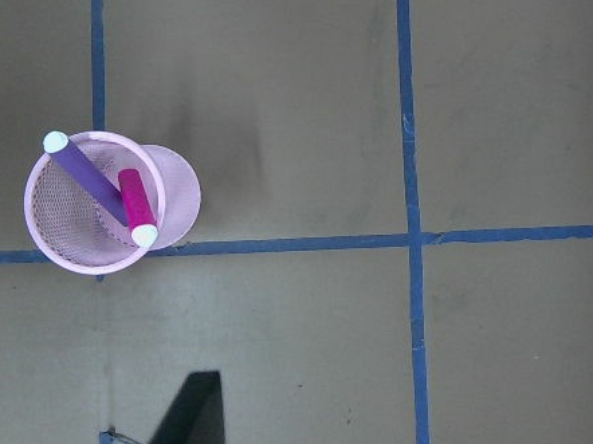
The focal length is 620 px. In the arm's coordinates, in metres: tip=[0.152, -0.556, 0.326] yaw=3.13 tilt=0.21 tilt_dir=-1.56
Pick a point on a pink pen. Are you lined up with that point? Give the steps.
Pink pen: at (136, 200)
Where the gripper would land: (383, 270)
Error right in the image ≈ -0.159 m
Error up in the image ≈ 0.057 m
Image right, in the arm's axes = (cos(yaw), sin(yaw)) = (cos(3.13), sin(3.13)) = (-1.000, 0.012)
Image up, in the arm's axes = (-sin(yaw), cos(yaw)) = (-0.012, -1.000)
Move = error right × image right + error up × image up = -0.159 × (-1.000, 0.012) + 0.057 × (-0.012, -1.000) = (0.158, -0.059) m
Target = tip + move = (0.152, -0.556) + (0.158, -0.059) = (0.310, -0.615) m
Distance to move = √(0.158² + (-0.059)²) = 0.169 m
Lined up (within 0.02 m)? 0.169 ≥ 0.02, so no
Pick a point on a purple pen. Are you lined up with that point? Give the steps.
Purple pen: at (89, 177)
Where the gripper would land: (383, 270)
Error right in the image ≈ -0.181 m
Error up in the image ≈ 0.071 m
Image right, in the arm's axes = (cos(yaw), sin(yaw)) = (cos(3.13), sin(3.13)) = (-1.000, 0.012)
Image up, in the arm's axes = (-sin(yaw), cos(yaw)) = (-0.012, -1.000)
Move = error right × image right + error up × image up = -0.181 × (-1.000, 0.012) + 0.071 × (-0.012, -1.000) = (0.180, -0.073) m
Target = tip + move = (0.152, -0.556) + (0.180, -0.073) = (0.332, -0.629) m
Distance to move = √(0.180² + (-0.073)²) = 0.194 m
Lined up (within 0.02 m)? 0.194 ≥ 0.02, so no
